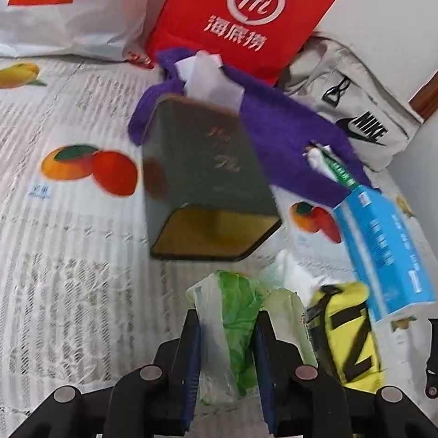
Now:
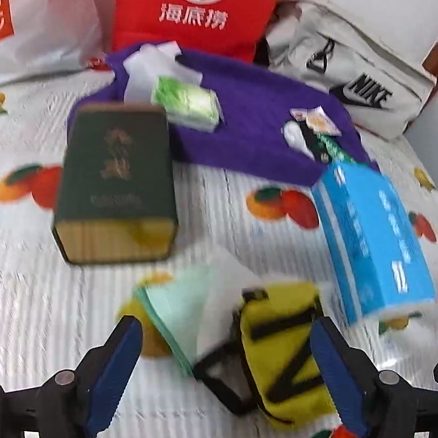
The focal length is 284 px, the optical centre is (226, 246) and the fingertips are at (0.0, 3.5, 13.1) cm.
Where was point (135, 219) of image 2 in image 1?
[240, 215]
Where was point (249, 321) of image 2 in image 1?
[330, 311]
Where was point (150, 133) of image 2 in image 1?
[240, 136]
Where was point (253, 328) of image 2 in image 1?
[332, 317]
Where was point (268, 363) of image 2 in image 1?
[341, 347]
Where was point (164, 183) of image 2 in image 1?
[265, 185]
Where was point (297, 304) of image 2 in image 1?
[358, 298]
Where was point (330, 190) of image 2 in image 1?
[355, 210]
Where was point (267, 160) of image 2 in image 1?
[306, 179]
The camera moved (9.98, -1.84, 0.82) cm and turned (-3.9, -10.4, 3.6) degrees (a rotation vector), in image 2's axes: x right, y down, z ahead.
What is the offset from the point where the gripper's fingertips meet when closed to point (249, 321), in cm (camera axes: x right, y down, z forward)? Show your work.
Same point in image 1: (330, 311)
Lens distortion: small
With the camera's turn undone = (330, 311) rotated by (3.9, 10.4, -3.6) degrees = (395, 287)
Shift in x = 395 − 249 = 146 px
Pixels from centre = 395 − 226 = 169 px
Depth = (focal length × move right − pixels from centre × move ahead) / shift = (284 × 9.98 − 169 × 0.82) / 146 = (2834.32 − 138.58) / 146 = 2695.74 / 146 = 18.5 cm
Right of the camera = (x − centre x) × depth / focal length = (249 − 226) × 18.5 / 284 = 1.5 cm
Down from the camera = (y − centre y) × depth / focal length = (321 − 246) × 18.5 / 284 = 4.9 cm
From the fingertips = (right, down, depth) − fingertips = (1.5, 4.9, 18.5) − (0.0, 3.5, 13.1) = (1.5, 1.4, 5.4) cm
Would closing now pinch that exact spot? no
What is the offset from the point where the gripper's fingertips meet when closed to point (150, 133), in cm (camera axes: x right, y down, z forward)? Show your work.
Same point in image 1: (240, 136)
Lens distortion: large, but it mostly cancels out here
With the camera's turn undone = (240, 136) rotated by (3.9, 10.4, -3.6) degrees = (286, 108)
Shift in x = 286 − 150 = 136 px
Pixels from centre = 286 − 226 = 60 px
Depth = (focal length × move right − pixels from centre × move ahead) / shift = (284 × 9.98 − 60 × 0.82) / 136 = (2834.32 − 49.2) / 136 = 2785.12 / 136 = 20.5 cm
Right of the camera ≈ -6.0 cm
Down from the camera ≈ -8.9 cm
From the fingertips = (right, down, depth) − fingertips = (-6.0, -8.9, 20.5) − (0.0, 3.5, 13.1) = (-6.0, -12.4, 7.4) cm
Would closing now pinch that exact spot? no
